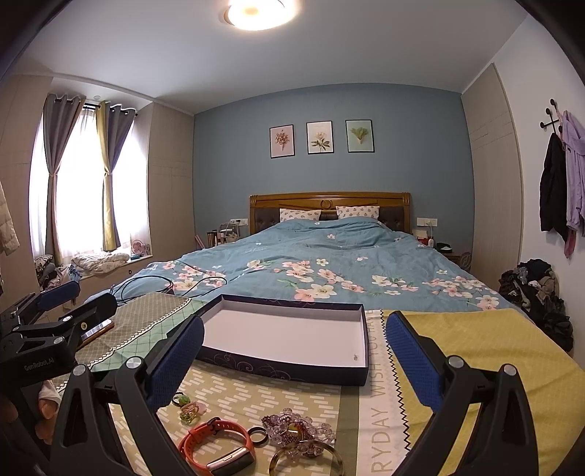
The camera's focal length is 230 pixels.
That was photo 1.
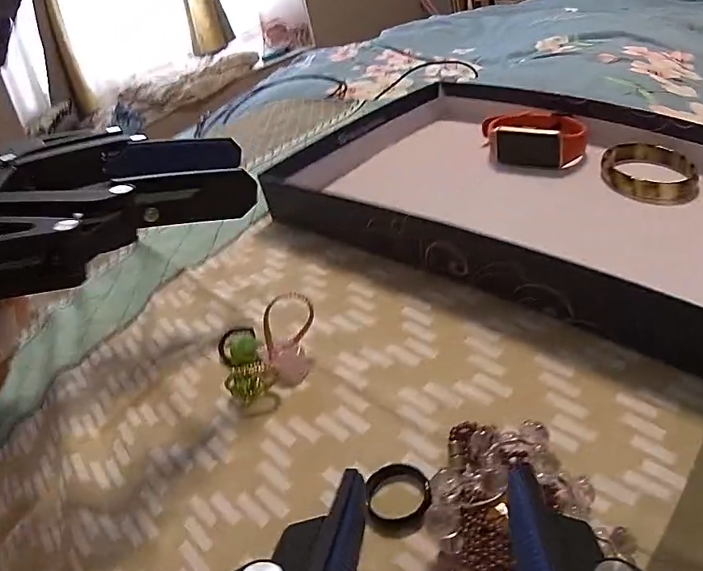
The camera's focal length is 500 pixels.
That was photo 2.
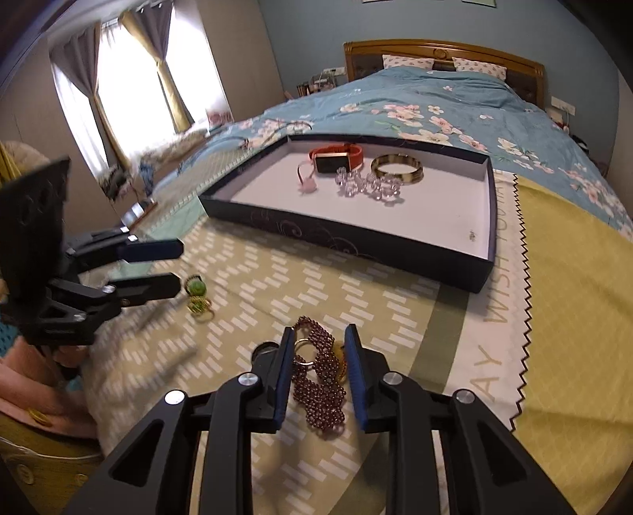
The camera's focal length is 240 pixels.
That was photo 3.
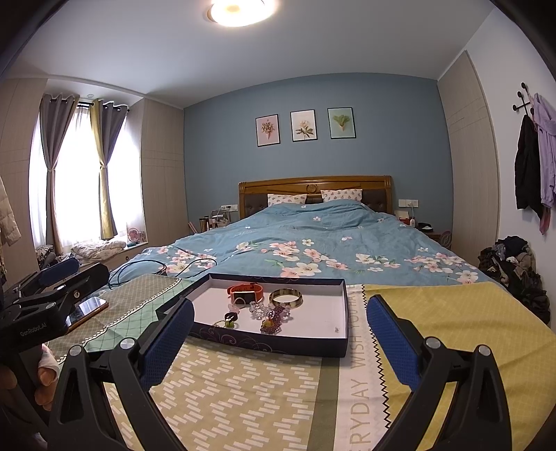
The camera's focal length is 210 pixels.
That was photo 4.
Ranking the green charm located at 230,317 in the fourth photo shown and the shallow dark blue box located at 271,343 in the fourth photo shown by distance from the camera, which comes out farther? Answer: the green charm
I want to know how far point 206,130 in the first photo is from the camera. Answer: 266 cm
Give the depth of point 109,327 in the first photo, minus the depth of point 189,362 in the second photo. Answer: 10 cm
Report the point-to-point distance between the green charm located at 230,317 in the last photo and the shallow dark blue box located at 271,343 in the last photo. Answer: 11 cm
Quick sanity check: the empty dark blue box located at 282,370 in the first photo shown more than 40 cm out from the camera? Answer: no
